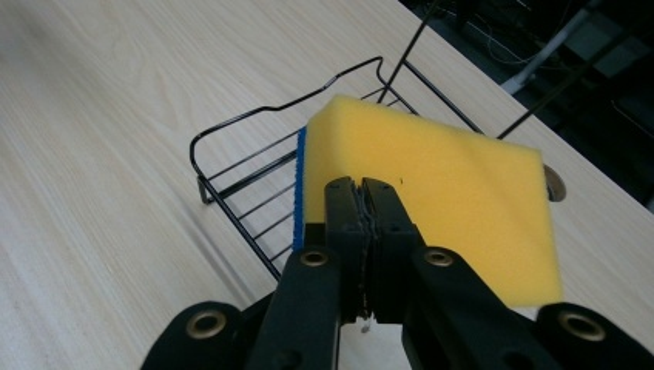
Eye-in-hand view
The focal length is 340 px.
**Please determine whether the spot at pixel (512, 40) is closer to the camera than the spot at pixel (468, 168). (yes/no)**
no

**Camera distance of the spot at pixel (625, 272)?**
321 mm

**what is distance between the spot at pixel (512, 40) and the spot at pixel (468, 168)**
1989 mm

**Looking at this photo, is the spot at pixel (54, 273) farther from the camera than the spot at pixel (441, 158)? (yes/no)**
yes

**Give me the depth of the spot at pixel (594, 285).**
304 mm

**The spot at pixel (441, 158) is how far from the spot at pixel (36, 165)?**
270 mm

